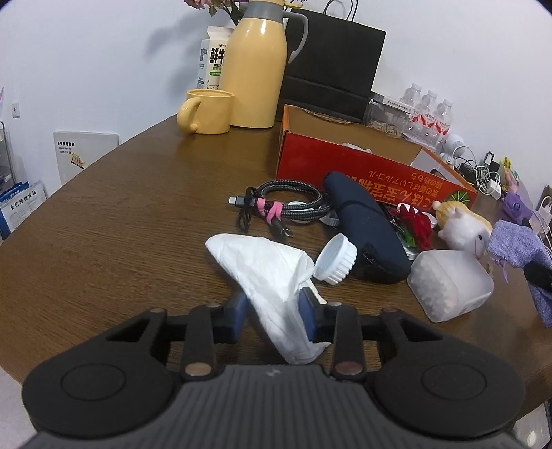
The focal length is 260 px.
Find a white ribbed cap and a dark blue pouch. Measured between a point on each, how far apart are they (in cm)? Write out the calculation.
White ribbed cap: at (336, 259), depth ~ 18.4 cm
Dark blue pouch: at (365, 228), depth ~ 21.0 cm
Gap in the image plane ~ 4.0 cm
Depth gap = 21.0 - 18.4 = 2.6 cm
Total distance = sqrt(gap in the image plane**2 + depth gap**2) = sqrt(4.0**2 + 2.6**2) = 4.8 cm
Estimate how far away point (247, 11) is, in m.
0.397
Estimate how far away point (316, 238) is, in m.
0.256
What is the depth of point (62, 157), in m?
0.855
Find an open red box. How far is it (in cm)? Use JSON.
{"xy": [348, 162], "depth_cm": 31.0}
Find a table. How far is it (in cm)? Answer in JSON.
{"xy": [120, 225], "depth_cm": 21.5}
